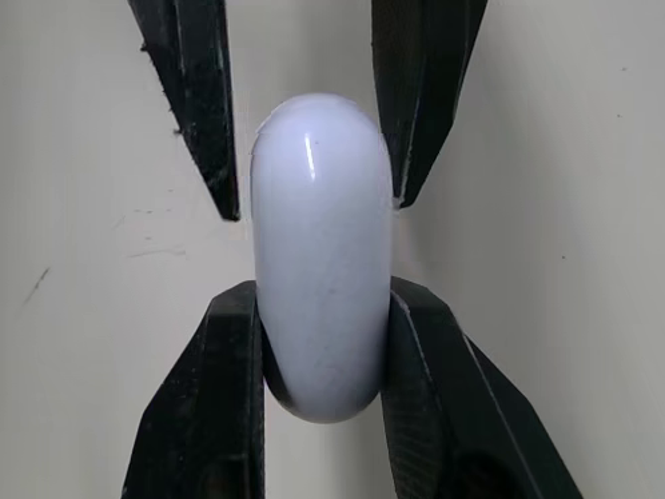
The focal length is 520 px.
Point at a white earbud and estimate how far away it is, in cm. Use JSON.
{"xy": [319, 166], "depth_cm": 6.9}
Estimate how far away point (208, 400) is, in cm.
6.5
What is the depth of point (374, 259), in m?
0.072
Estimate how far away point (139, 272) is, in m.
0.183
